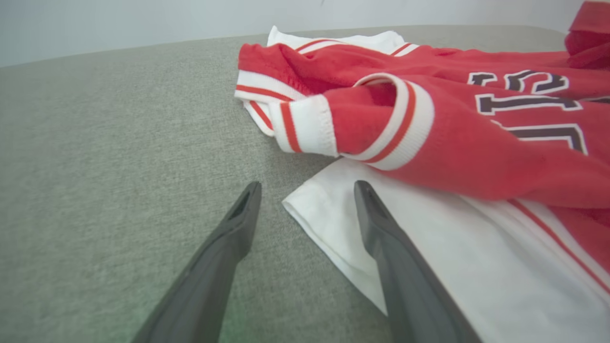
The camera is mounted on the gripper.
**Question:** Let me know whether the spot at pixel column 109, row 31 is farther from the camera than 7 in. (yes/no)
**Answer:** Yes

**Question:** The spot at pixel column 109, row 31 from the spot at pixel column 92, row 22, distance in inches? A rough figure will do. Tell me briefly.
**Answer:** My estimate is 1 in.

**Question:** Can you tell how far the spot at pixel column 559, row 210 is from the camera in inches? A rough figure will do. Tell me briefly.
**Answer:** It's roughly 4 in from the lens.

